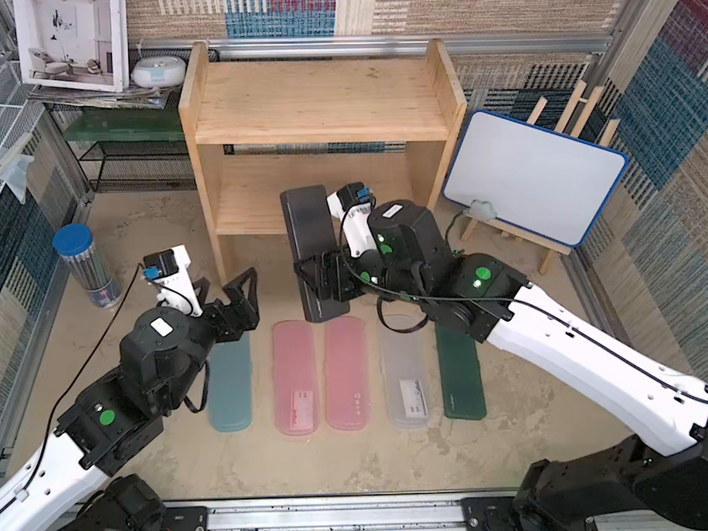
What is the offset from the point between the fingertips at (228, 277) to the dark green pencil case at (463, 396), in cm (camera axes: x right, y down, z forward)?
40.0, 23.1, 16.4
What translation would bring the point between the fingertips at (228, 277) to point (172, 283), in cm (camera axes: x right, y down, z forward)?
-5.4, -0.3, -10.7
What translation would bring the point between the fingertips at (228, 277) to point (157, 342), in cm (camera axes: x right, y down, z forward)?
-4.3, 4.5, -21.0
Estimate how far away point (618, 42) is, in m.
0.944
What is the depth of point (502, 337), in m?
0.479
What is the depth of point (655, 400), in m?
0.421
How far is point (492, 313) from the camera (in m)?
0.470
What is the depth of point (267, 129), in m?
0.709
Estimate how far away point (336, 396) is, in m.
0.877
